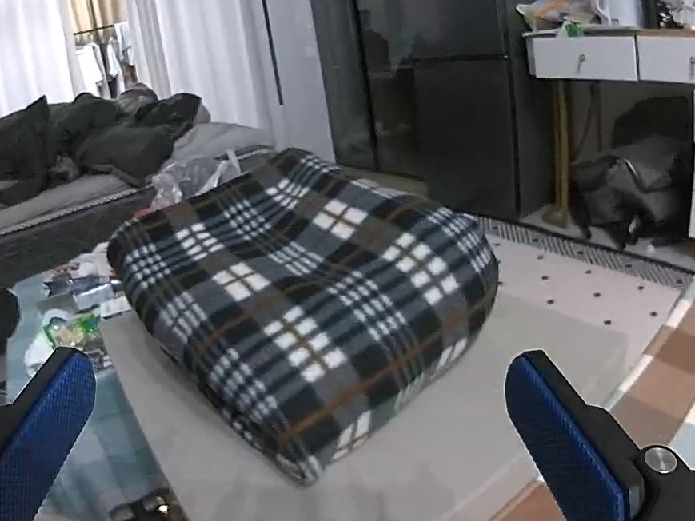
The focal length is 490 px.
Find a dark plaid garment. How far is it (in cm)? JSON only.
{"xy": [312, 296], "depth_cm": 30.3}
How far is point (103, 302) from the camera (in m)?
0.756
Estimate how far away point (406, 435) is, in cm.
29.4
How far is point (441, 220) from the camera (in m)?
0.324
